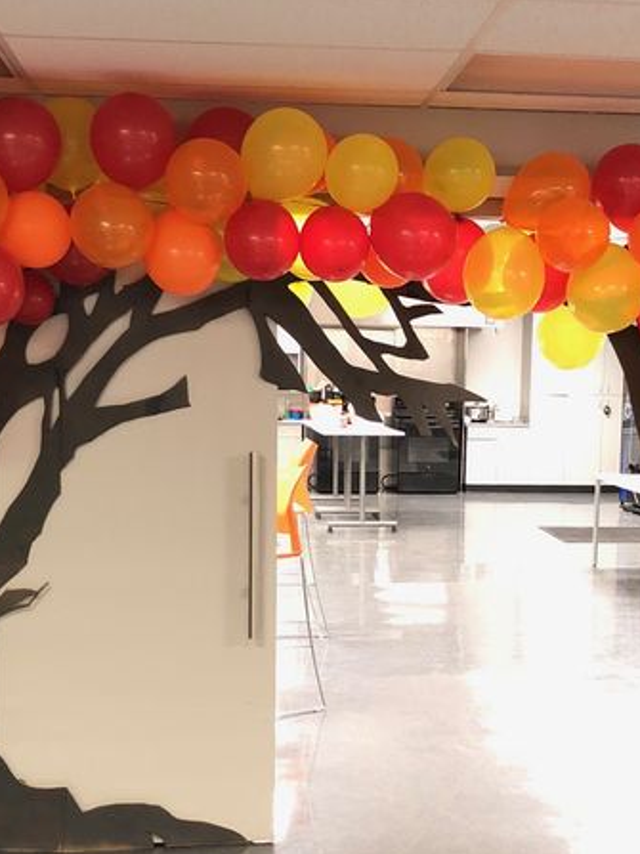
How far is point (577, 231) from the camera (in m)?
3.90
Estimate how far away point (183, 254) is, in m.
3.81
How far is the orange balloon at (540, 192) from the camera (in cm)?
400.4
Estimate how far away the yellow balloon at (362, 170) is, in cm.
378.3
